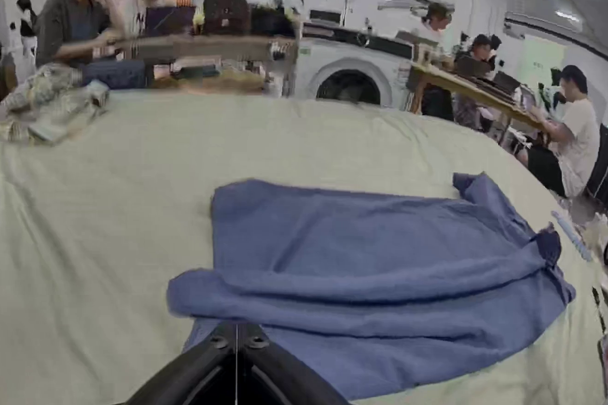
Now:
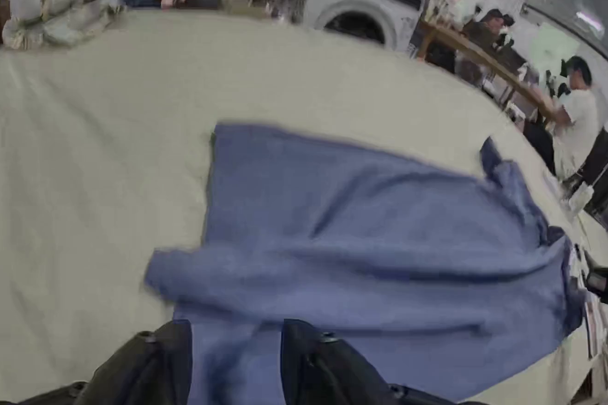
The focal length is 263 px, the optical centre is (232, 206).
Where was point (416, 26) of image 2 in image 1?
[409, 75]
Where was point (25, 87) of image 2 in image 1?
[6, 199]
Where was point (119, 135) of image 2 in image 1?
[93, 286]
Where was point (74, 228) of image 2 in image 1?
[55, 397]
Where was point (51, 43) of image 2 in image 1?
[36, 137]
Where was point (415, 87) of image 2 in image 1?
[417, 157]
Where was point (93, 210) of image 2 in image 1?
[71, 380]
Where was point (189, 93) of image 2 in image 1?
[168, 222]
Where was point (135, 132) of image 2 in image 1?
[108, 282]
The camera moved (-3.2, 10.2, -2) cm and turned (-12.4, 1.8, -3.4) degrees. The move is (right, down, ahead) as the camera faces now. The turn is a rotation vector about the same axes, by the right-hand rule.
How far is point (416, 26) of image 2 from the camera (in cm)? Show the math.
Match in image 1: (409, 75)
Lens distortion: too large to triangulate
Depth ~ 91.5 cm
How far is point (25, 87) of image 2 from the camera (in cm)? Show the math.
Match in image 1: (6, 199)
Lens distortion: too large to triangulate
Depth ~ 33.7 cm
